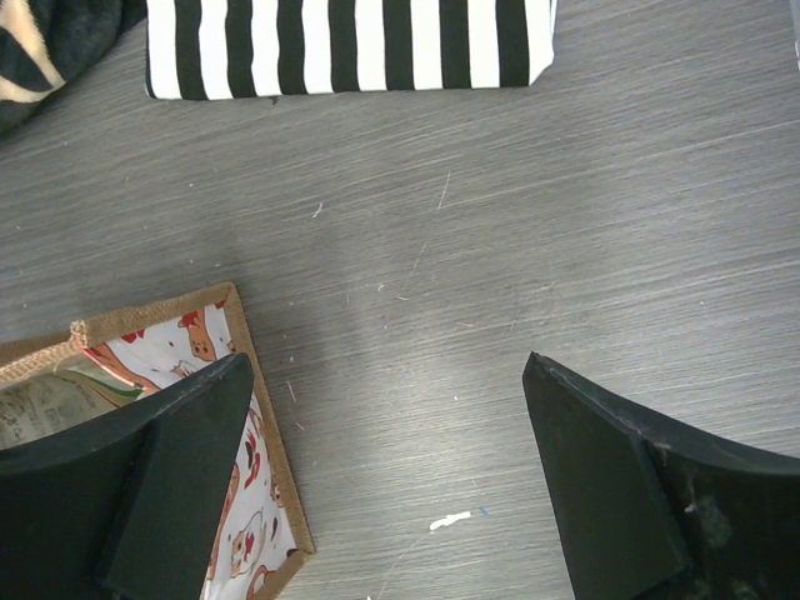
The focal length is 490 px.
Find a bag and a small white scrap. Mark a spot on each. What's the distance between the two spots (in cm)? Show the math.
Bag: pixel (213, 49), depth ≈ 35.2 cm
Small white scrap: pixel (448, 519), depth ≈ 36.0 cm
Gap in the image plane ≈ 38.3 cm
Depth gap = 36.0 − 35.2 = 0.8 cm
Total distance = √(gap in the image plane² + depth gap²) = √(38.3² + 0.8²) = 38.3 cm
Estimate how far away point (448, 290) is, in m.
0.350
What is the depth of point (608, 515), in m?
0.092
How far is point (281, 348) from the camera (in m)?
0.369
